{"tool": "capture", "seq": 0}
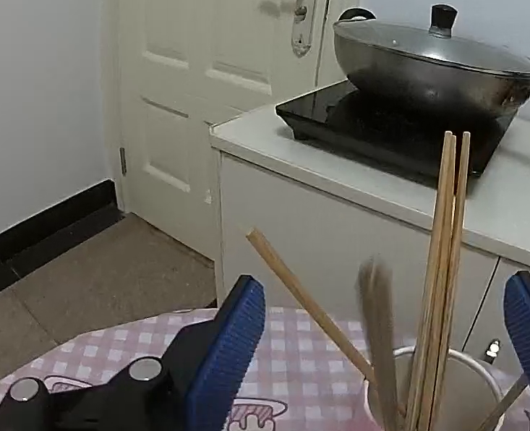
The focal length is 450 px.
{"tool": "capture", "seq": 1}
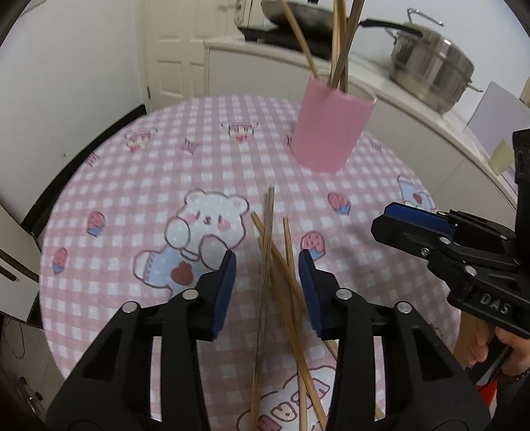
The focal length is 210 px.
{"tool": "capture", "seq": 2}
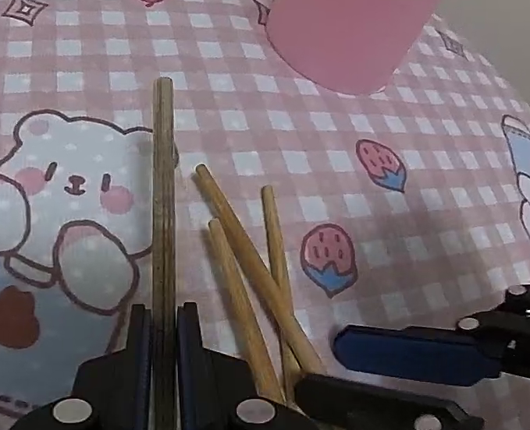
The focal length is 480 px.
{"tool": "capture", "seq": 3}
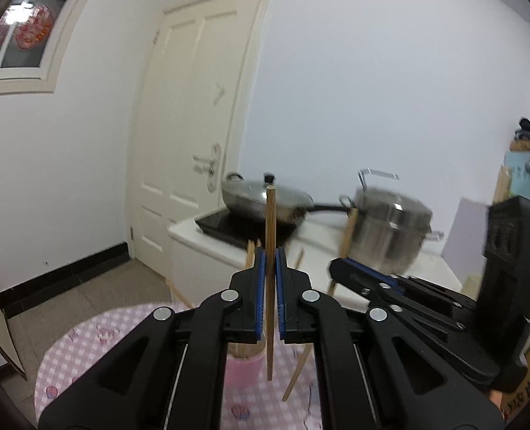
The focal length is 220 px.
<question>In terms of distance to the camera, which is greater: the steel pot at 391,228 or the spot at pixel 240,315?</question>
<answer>steel pot at 391,228</answer>
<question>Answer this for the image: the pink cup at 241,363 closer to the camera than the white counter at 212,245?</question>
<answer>yes</answer>
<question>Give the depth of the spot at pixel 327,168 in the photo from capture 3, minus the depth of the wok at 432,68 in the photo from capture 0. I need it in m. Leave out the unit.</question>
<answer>0.41</answer>
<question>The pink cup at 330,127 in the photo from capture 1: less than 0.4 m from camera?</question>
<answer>yes</answer>
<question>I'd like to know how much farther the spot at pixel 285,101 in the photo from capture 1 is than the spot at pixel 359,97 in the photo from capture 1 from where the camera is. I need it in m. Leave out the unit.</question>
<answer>0.14</answer>
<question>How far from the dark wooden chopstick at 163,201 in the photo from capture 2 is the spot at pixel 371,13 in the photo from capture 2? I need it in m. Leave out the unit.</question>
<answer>0.14</answer>
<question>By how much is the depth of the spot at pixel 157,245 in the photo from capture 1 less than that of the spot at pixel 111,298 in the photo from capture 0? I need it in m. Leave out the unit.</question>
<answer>1.22</answer>
